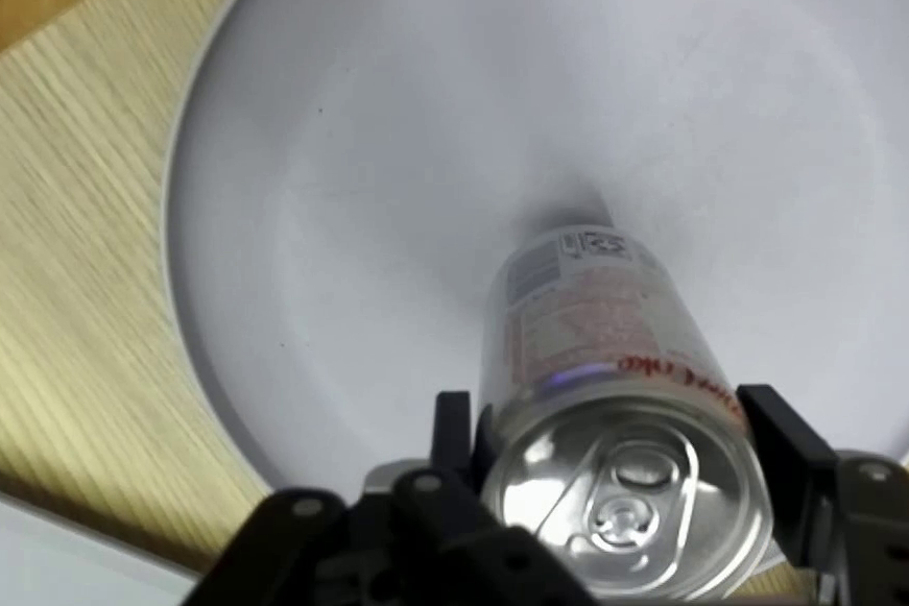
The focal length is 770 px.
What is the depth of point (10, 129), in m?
0.245
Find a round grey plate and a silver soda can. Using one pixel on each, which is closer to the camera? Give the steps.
Round grey plate: pixel (762, 119), depth ≈ 23.3 cm
Silver soda can: pixel (627, 479), depth ≈ 13.7 cm
Comparison: 13.7 < 23.3
Closer to the camera: silver soda can
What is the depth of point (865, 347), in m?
0.259
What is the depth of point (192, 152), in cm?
24.3
